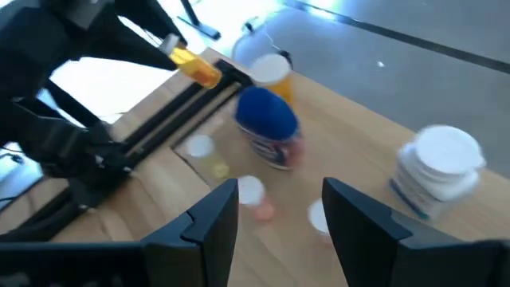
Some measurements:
> Compute the distance between the fingertips and the white cap @ 269,68. Measure in centimetres.
21 cm
> left shift needed to align gripper with the white jar @ 440,162?
Nope
> Report the distance the bottle @ 266,119 lies ahead of the fingertips along the gripper's heading. Measure in centimetres.
12 cm
